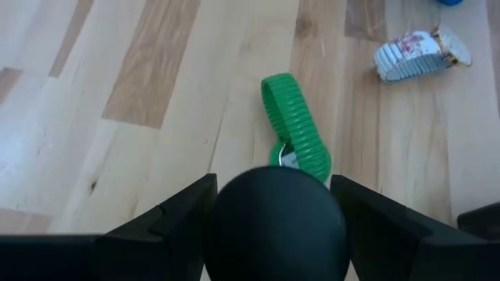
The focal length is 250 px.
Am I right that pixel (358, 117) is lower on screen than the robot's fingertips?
no

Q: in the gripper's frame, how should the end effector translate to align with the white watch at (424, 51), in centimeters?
11.2 to the right / 5.3 up

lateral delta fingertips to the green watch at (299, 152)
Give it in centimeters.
2.0 to the right

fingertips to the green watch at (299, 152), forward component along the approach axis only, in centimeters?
4.9

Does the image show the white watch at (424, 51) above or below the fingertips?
above

